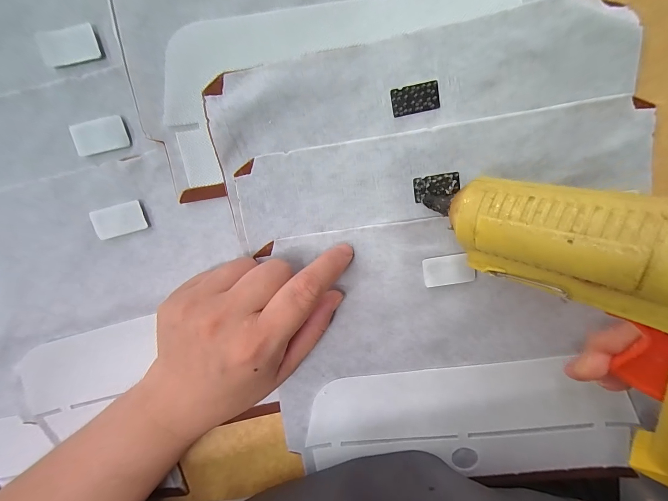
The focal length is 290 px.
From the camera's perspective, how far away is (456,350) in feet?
0.659

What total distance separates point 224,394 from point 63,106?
20.4 cm

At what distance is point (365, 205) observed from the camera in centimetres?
19.5

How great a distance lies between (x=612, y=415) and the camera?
0.199 meters

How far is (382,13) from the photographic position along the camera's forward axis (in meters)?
0.172

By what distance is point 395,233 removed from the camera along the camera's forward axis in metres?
0.193

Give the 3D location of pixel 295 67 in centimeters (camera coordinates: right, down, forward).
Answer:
(-2.3, -11.0, 17.7)

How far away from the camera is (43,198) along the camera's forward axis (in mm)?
191

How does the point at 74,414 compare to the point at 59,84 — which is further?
the point at 74,414

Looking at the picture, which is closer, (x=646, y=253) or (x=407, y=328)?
(x=646, y=253)

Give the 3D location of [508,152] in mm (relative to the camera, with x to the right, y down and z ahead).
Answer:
(109, -61, 183)

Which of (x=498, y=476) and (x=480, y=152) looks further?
(x=498, y=476)

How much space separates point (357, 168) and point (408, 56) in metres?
0.071

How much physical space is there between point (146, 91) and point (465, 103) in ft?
0.633

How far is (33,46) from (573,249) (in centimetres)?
31.1

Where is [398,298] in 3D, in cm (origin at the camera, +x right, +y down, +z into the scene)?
(4.4, 3.3, 19.8)

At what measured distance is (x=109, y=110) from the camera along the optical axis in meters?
0.184

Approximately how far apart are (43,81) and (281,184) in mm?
158

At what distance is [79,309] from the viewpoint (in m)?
0.204

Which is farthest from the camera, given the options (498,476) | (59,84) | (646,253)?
(498,476)

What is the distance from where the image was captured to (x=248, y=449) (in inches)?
8.79

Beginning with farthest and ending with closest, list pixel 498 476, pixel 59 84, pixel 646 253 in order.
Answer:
pixel 498 476
pixel 59 84
pixel 646 253

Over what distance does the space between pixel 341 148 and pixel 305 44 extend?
0.207ft
